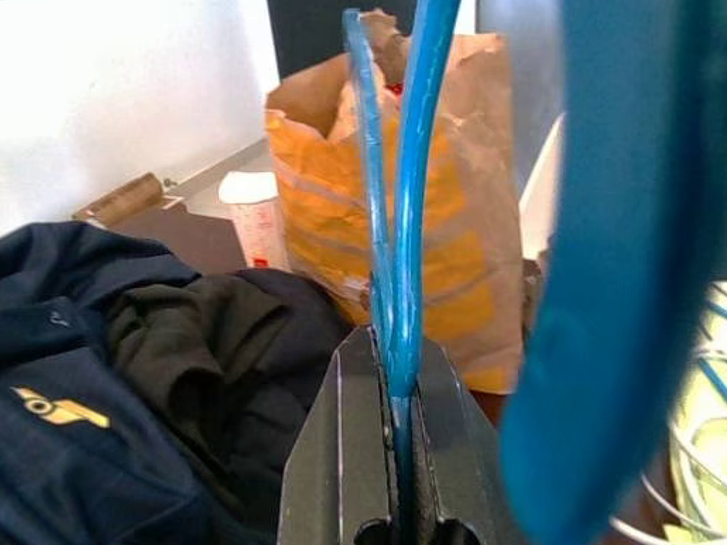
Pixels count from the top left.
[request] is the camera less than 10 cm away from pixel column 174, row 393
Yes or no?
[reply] No
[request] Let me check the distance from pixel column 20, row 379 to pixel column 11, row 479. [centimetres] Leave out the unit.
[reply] 11
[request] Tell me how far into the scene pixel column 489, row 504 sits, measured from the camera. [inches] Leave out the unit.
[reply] 3
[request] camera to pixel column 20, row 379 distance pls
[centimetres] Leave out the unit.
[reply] 29
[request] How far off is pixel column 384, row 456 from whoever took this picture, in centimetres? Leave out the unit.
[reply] 7
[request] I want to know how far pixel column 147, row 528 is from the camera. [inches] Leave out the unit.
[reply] 9
